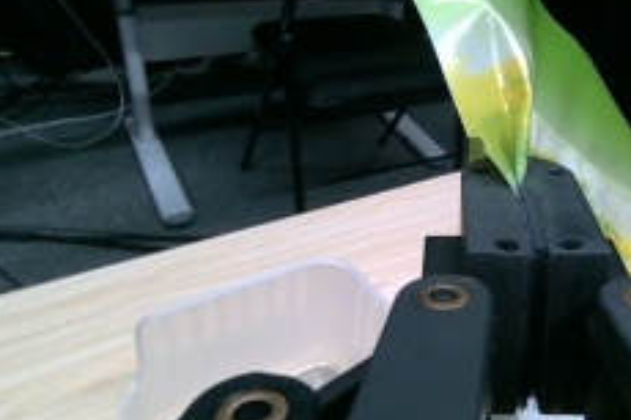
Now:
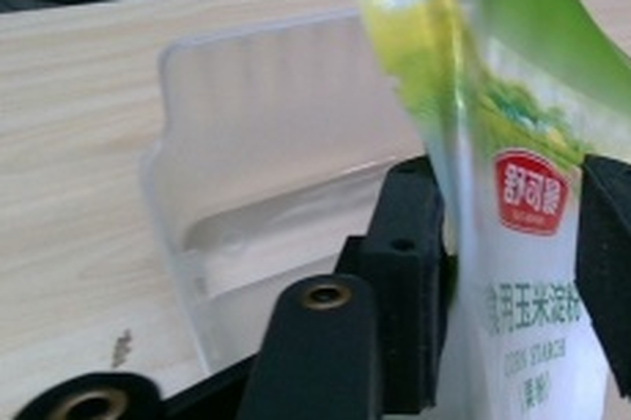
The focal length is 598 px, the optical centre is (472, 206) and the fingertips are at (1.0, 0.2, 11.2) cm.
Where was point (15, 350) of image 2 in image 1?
out of view
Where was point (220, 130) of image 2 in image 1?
[179, 367]
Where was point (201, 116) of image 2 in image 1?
[166, 360]
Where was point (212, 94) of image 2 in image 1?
[173, 344]
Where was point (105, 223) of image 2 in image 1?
out of view
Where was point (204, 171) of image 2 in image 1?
[167, 399]
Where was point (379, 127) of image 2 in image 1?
[300, 343]
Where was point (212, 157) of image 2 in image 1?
[173, 388]
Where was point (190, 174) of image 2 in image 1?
[156, 403]
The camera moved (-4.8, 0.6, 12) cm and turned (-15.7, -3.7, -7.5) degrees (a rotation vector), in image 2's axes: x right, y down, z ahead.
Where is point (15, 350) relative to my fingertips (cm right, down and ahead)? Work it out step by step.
In image 1: out of view, so can't triangulate
Depth ≈ 22.7 cm
Right of the camera ≈ -17.6 cm
Down from the camera ≈ 5.5 cm
Offset = (right, down, depth) − fingertips = (-17.6, 5.5, 22.7) − (1.0, 0.2, 11.2) = (-18.6, 5.3, 11.5) cm
Would the fingertips close on that exact spot? no
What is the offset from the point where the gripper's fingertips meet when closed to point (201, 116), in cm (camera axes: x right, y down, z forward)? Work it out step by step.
In image 1: (166, 360)
Lens distortion: small
Corrected for the turn = (166, 360) rotated by (15.7, 3.7, 7.5) degrees = (214, 155)
Shift in y = 155 − 116 = 39 px
Pixels from centre = 155 − 206 = -51 px
Depth = (focal length × move down − pixels from centre × move ahead) / shift = (598 × 0.6 − (-51) × 12) / 39 = (358.8 − (-612)) / 39 = 970.8 / 39 = 24.9 cm
Right of the camera = (x − centre x) × depth / focal length = (201 − 472) × 24.9 / 598 = -11.3 cm
Down from the camera = (y − centre y) × depth / focal length = (116 − 206) × 24.9 / 598 = -3.7 cm
Offset = (right, down, depth) − fingertips = (-11.3, -3.7, 24.9) − (1.0, 0.2, 11.2) = (-12.3, -3.9, 13.7) cm
Would the fingertips close on that exact spot? no
